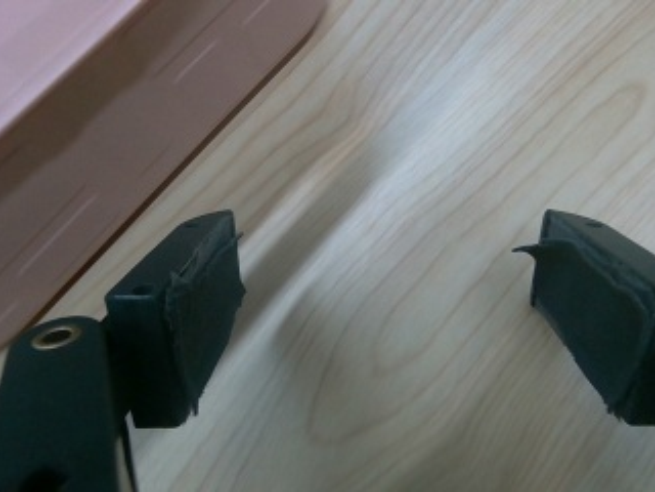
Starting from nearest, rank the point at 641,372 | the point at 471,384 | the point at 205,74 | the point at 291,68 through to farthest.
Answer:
the point at 641,372 → the point at 471,384 → the point at 205,74 → the point at 291,68

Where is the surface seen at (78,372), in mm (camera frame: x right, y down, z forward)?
(-34, 17, 62)

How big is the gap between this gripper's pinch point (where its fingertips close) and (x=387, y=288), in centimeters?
0.9

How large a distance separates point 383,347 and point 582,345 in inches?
1.78

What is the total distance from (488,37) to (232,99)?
80mm

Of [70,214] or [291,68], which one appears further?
[291,68]

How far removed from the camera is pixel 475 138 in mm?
122

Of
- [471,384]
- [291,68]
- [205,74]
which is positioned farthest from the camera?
[291,68]

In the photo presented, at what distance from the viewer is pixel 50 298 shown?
128 millimetres

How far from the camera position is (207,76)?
12.3 cm

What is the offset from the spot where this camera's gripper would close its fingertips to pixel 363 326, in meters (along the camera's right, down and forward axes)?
(-0.008, 0.018, 0.001)

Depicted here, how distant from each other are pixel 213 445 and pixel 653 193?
12.6 centimetres

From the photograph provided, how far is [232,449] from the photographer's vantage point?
0.108 m

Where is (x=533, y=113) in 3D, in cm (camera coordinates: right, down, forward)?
(5.8, -3.7, 12.1)

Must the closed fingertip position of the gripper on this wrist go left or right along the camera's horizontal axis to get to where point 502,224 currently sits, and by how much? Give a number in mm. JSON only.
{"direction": "right", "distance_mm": 28}

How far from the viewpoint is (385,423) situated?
0.102m

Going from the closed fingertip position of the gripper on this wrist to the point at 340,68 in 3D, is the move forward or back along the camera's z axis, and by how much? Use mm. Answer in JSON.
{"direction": "forward", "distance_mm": 30}

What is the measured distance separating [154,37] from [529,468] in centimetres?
12.7

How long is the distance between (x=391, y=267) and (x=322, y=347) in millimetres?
27

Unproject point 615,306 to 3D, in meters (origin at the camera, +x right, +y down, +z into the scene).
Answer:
(0.046, 0.010, 0.068)

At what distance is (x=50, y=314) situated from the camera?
132mm

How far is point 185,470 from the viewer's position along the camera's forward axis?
0.109m

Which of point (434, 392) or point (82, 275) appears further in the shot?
point (82, 275)

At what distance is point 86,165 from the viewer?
11.0cm

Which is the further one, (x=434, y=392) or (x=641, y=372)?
(x=434, y=392)

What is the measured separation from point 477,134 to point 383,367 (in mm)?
69

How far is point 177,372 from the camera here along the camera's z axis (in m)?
0.074
